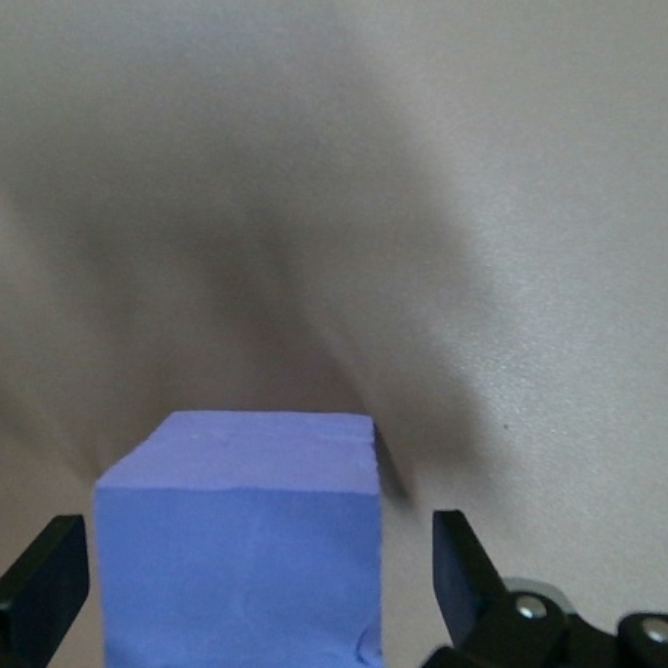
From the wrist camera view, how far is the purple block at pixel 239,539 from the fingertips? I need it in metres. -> 0.046 m
